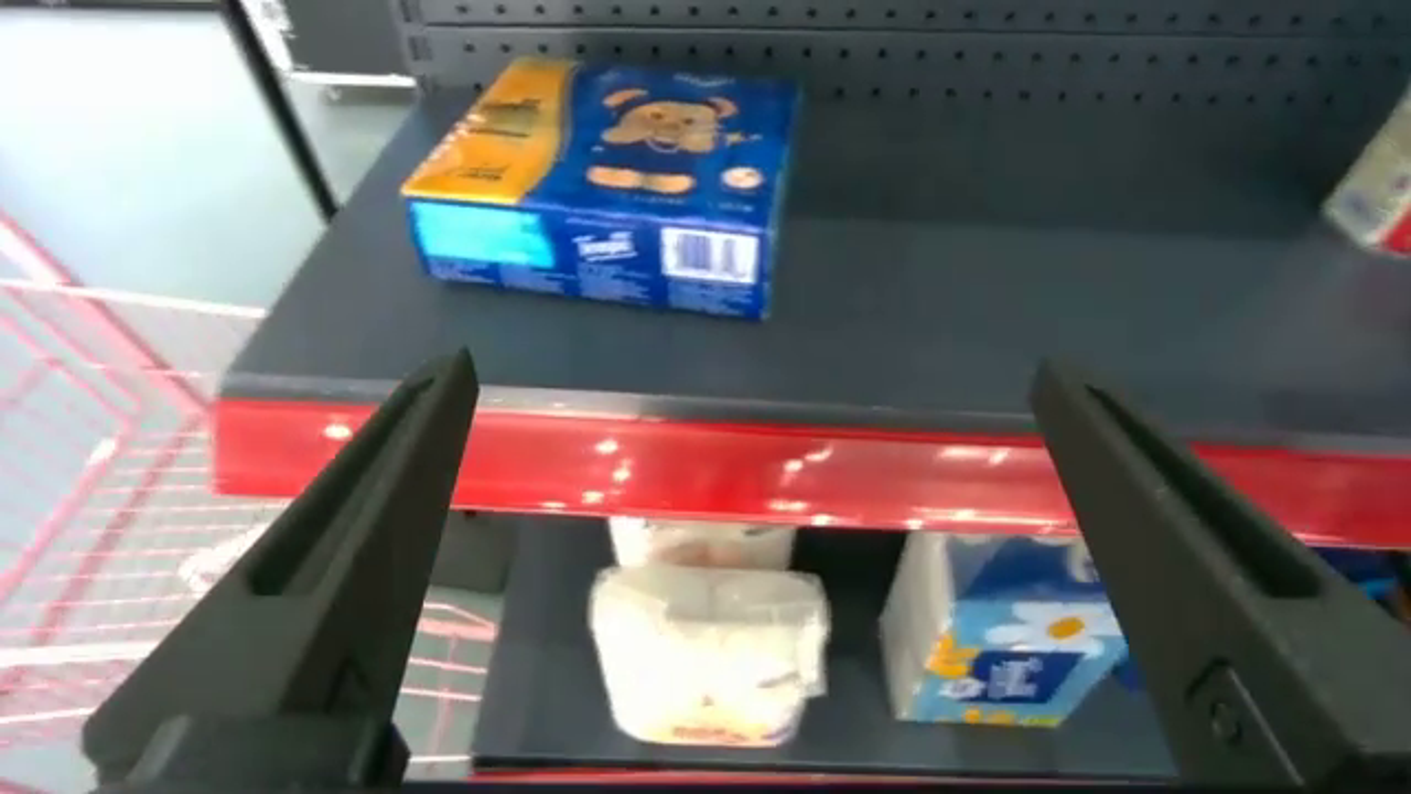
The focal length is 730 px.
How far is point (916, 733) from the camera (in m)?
0.617
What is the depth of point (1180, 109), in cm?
48.7
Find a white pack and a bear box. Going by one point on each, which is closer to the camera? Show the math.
White pack: at (706, 649), depth: about 50.9 cm
Bear box: at (600, 192), depth: about 30.6 cm
Depths: 30.6 < 50.9
Closer: bear box
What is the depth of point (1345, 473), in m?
0.285
